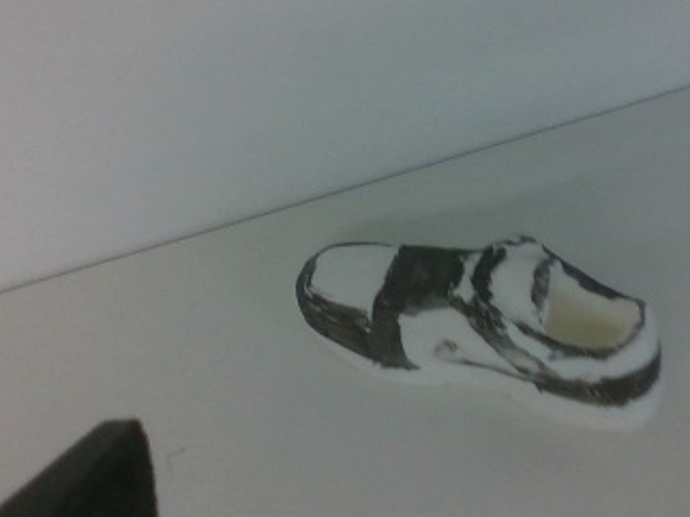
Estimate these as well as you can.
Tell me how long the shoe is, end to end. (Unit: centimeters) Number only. 16.6
